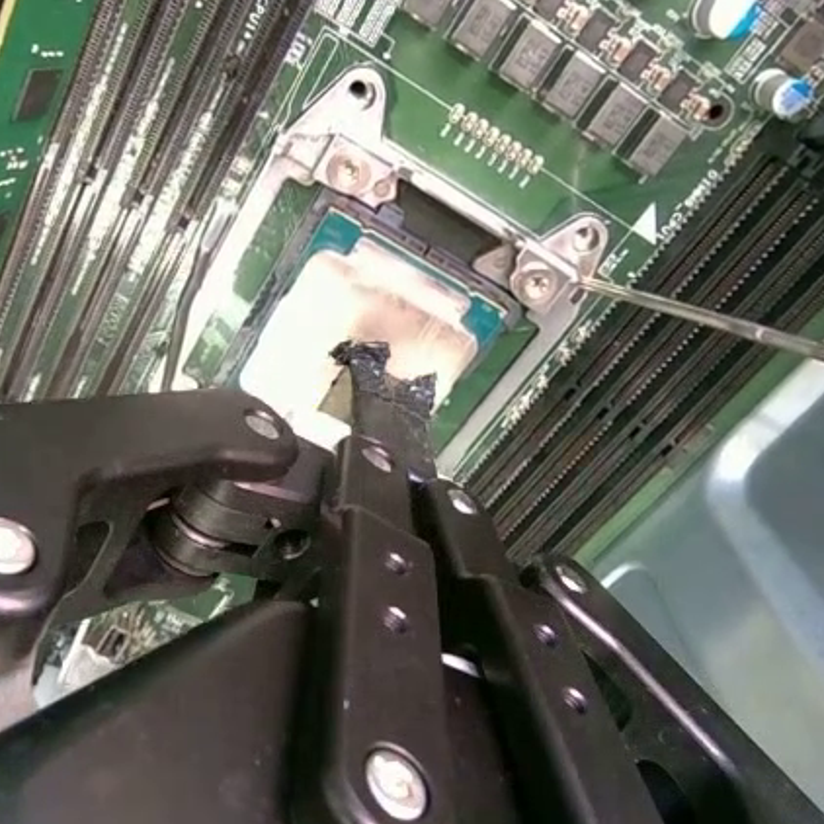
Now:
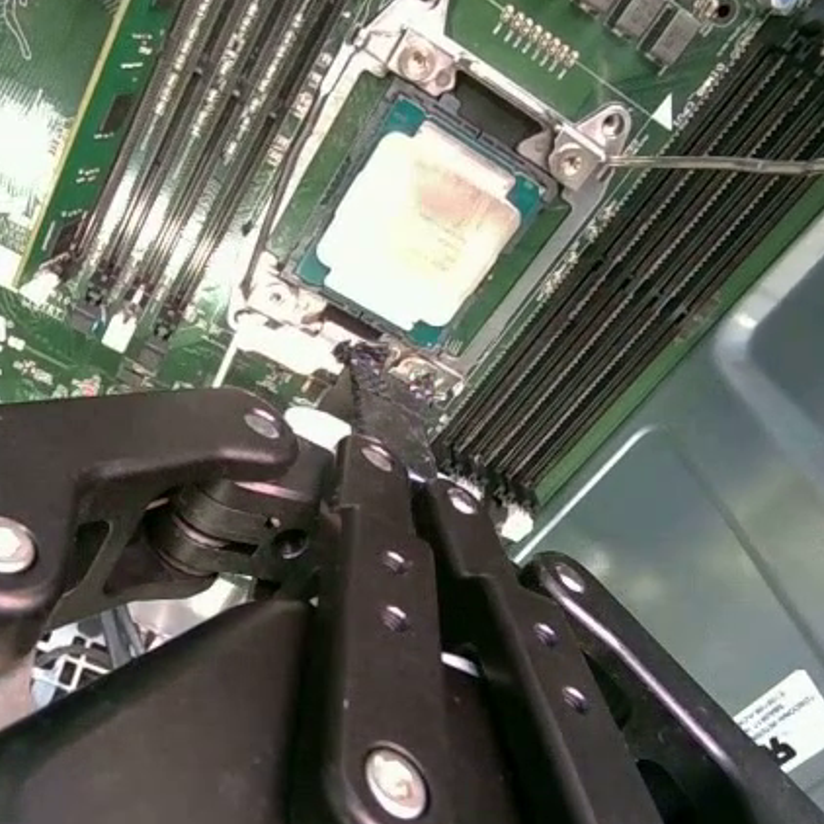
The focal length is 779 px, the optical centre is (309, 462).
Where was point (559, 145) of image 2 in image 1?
[522, 264]
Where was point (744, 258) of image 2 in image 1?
[742, 384]
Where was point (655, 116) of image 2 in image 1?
[635, 228]
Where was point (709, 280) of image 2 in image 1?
[701, 406]
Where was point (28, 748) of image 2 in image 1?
on the gripper
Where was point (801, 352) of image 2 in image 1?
[807, 505]
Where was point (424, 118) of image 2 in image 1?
[360, 233]
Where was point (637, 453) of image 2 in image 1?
[618, 595]
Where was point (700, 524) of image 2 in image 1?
hidden
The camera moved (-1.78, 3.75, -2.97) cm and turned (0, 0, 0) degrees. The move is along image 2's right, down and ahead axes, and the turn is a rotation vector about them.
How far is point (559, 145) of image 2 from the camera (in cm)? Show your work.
In image 1: (522, 264)
Lens distortion: small
Without the rotation = (522, 264) rotated by (0, 0, 0) degrees = (522, 264)
Disparity in y = 264 - 145 = 119 px
Pixels from centre = 264 - 462 = -198 px
Depth = (focal length * move down - pixels from centre * move ahead) / disparity = (779 * 3.75 - (-198) * (-2.97)) / 119 = (2921.25 - 588.06) / 119 = 2333.19 / 119 = 19.6 cm
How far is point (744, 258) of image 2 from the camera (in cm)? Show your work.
In image 1: (742, 384)
Lens distortion: small
Without the rotation = (742, 384) rotated by (0, 0, 0) degrees = (742, 384)
Disparity in y = 384 - 258 = 126 px
Pixels from centre = 384 - 462 = -78 px
Depth = (focal length * move down - pixels from centre * move ahead) / disparity = (779 * 3.75 - (-78) * (-2.97)) / 126 = (2921.25 - 231.66) / 126 = 2689.59 / 126 = 21.3 cm
